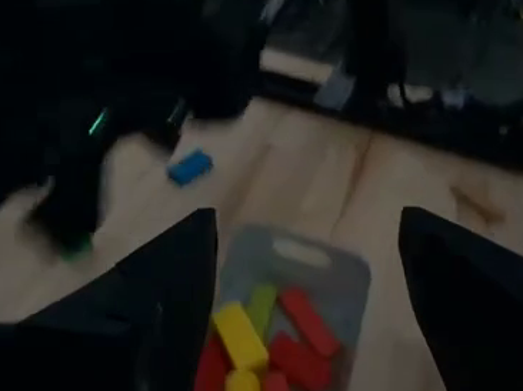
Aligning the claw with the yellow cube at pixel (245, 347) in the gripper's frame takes 3.2 centimetres to the left and 23.7 centimetres down.
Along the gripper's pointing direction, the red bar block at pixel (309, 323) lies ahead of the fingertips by 26.1 centimetres.
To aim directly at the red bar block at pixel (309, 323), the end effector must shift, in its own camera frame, down.
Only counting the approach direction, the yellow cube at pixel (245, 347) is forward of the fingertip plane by 21.7 centimetres.
